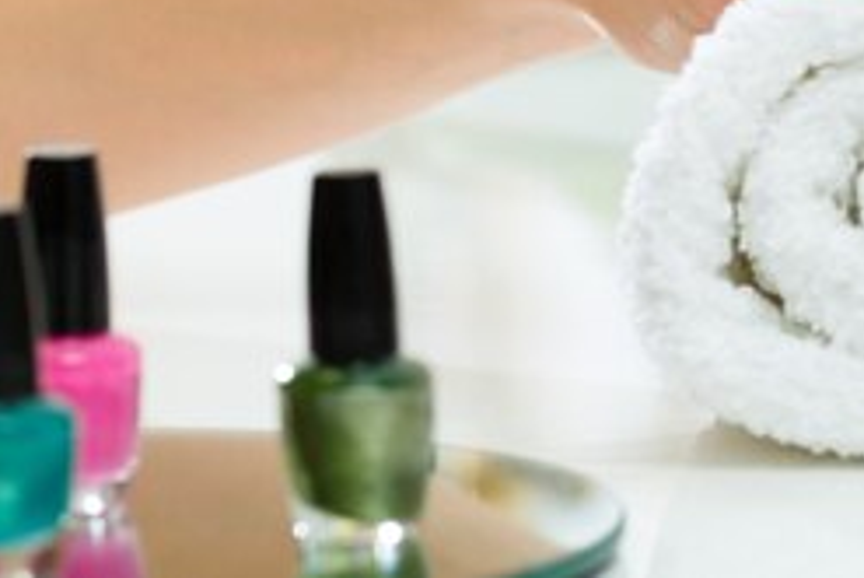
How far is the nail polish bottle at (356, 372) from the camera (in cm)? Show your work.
Endpoints: (346, 168), (363, 577)
Actual size ~ 8.0 cm
Size in the image = sqrt((363 - 346)**2 + (577 - 168)**2) = 409 px
Focal length ~ 5600 px
Distance from the camera = focal length * actual size / size in the image = 5600 * 8.0 / 409 = 109.5 cm
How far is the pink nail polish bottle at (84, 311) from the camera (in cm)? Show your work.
Endpoints: (65, 151), (105, 516)
Actual size ~ 7.3 cm
Size in the image = sqrt((105 - 65)**2 + (516 - 151)**2) = 367 px
Distance from the camera = focal length * actual size / size in the image = 5600 * 7.3 / 367 = 111.4 cm
